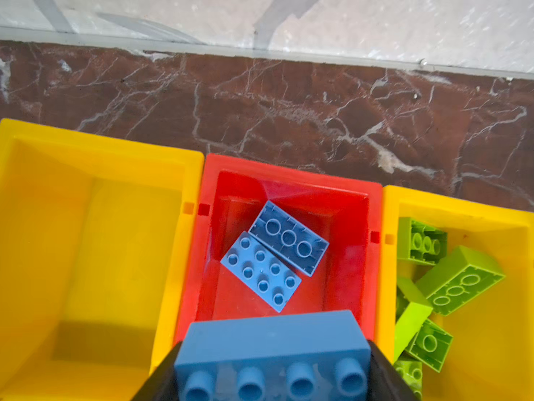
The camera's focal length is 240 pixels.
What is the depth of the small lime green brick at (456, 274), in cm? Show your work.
True span ≈ 4.1 cm
Endpoints: (445, 257), (473, 298)
Apparent span = √((473 - 445)² + (298 - 257)²) = 50 px
Depth = focal length · true span / apparent span = 240 · 4.1 / 50 = 19.7 cm
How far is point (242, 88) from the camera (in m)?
0.249
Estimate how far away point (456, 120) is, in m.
0.272
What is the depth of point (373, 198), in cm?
16.6
